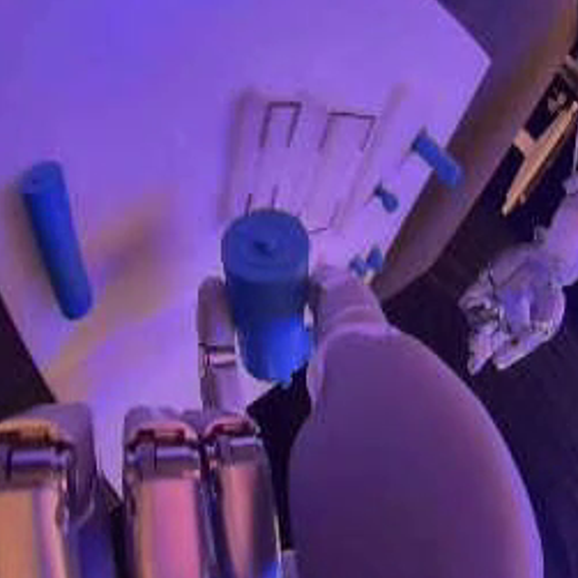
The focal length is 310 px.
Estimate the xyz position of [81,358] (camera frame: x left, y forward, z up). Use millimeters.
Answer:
(110, 141, -24)

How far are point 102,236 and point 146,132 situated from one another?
3.9 centimetres

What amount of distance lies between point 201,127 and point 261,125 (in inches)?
0.99

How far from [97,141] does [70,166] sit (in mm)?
12

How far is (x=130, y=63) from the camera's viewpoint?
89mm

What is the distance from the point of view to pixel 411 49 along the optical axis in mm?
178

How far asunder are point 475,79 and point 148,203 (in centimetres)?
31.5

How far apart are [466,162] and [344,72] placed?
35.1cm

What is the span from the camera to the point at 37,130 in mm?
77

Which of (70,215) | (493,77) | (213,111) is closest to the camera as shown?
(70,215)

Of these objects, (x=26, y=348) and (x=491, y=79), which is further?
(x=491, y=79)

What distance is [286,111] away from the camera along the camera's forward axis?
13.4cm

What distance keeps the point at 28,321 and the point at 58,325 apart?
1.5cm

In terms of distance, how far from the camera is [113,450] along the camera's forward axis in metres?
0.210

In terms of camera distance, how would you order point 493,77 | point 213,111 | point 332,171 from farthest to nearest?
point 493,77, point 332,171, point 213,111

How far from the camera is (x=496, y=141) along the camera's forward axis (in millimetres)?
471

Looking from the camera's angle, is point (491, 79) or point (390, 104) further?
point (491, 79)

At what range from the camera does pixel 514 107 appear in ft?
1.378

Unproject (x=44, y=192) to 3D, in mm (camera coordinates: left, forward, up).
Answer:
(72, 76, 27)

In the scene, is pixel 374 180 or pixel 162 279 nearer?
pixel 162 279

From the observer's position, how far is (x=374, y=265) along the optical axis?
342mm

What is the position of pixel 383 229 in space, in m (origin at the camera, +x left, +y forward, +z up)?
(-0.102, 0.334, 0.055)

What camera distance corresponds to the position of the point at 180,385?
0.764 ft
